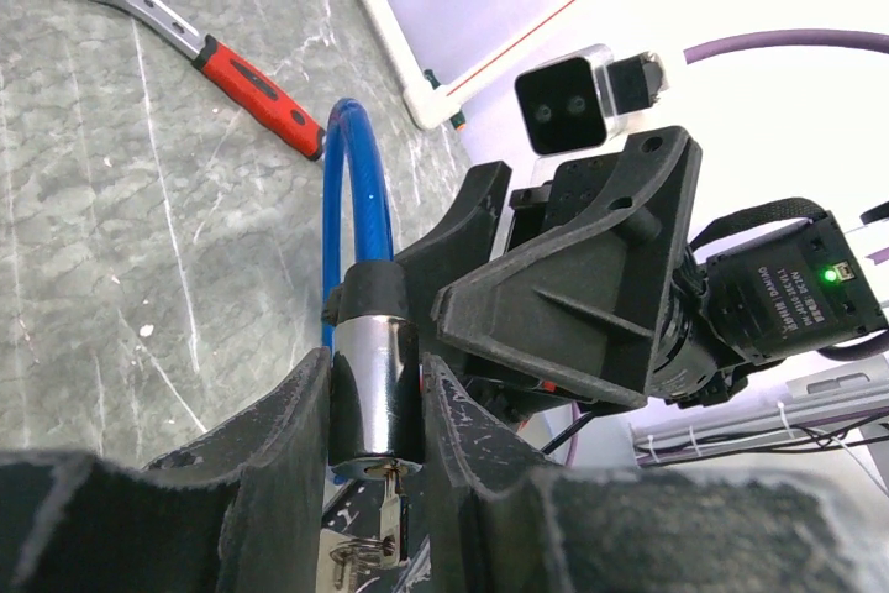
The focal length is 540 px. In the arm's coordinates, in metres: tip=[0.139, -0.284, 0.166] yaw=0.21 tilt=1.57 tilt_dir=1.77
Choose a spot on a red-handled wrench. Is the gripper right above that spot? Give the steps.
Red-handled wrench: pixel (248, 87)
Going straight down, the gripper lands at: (380, 362)
Gap right in the image ≈ -0.015 m
Gap up in the image ≈ 0.267 m
Image right, in the arm's axes = (cos(yaw), sin(yaw)) = (cos(0.21), sin(0.21)) = (0.978, 0.208)
Image up, in the arm's axes = (-sin(yaw), cos(yaw)) = (-0.208, 0.978)
Move = gap right × image right + gap up × image up = -0.015 × (0.978, 0.208) + 0.267 × (-0.208, 0.978) = (-0.070, 0.258) m
Target = tip + move = (0.139, -0.284) + (-0.070, 0.258) = (0.069, -0.026) m
Length of the move = √((-0.070)² + 0.258²) = 0.267 m
Lined up (within 0.02 m)? 0.267 ≥ 0.02, so no
